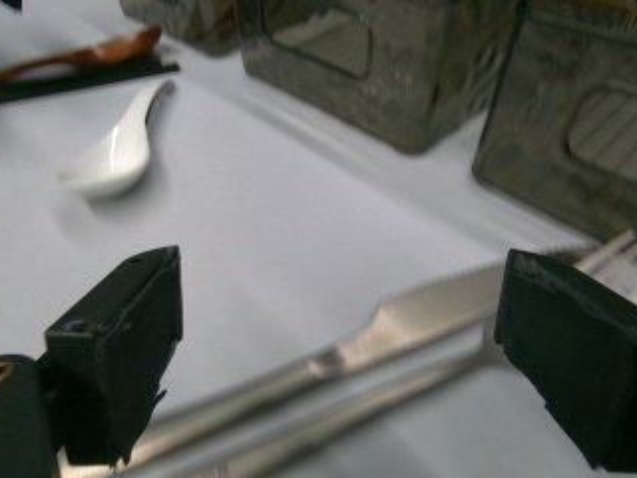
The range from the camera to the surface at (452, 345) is 6in.
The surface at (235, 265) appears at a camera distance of 7in.
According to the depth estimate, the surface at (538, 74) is 6in from the camera.
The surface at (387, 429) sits 5in from the camera.
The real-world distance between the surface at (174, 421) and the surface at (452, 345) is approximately 4in.
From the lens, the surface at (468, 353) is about 6in away.
